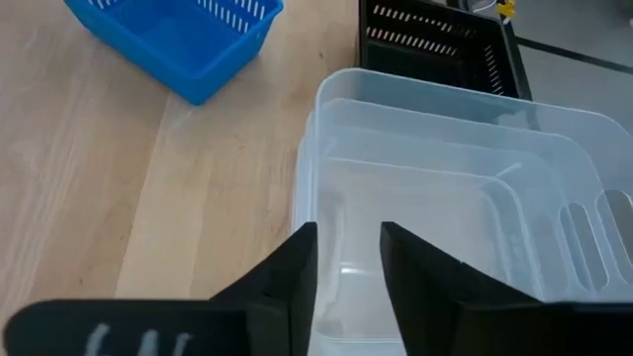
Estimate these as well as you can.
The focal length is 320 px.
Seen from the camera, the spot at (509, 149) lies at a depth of 22 cm.
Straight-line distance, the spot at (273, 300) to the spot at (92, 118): 26 cm.
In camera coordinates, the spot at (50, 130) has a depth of 23 cm.
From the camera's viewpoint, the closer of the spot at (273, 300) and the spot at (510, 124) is the spot at (273, 300).
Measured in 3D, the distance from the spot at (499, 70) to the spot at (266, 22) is 23 cm.
